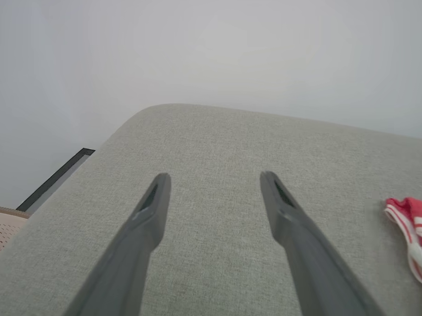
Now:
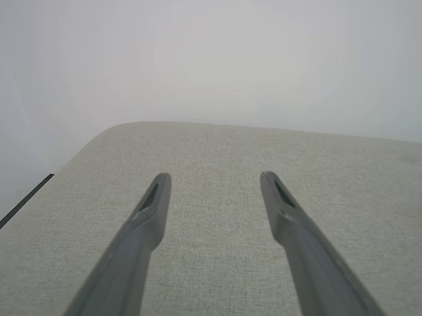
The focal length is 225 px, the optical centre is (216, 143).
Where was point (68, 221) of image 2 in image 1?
[109, 205]
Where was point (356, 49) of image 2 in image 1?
[421, 39]
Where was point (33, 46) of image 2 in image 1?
[74, 20]
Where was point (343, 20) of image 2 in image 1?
[411, 5]
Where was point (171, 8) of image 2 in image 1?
out of view
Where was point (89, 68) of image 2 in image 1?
[128, 45]
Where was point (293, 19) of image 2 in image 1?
[353, 1]
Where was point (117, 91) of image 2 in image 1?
[154, 70]
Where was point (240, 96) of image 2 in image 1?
[282, 83]
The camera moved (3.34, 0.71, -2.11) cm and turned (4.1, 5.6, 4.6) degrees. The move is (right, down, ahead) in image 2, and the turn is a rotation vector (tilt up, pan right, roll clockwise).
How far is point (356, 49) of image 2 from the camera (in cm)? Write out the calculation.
In image 1: (421, 39)
Lens distortion: too large to triangulate
Estimated depth: about 53.0 cm
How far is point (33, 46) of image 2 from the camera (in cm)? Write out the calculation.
In image 1: (74, 20)
Lens distortion: too large to triangulate
Estimated depth: about 56.6 cm
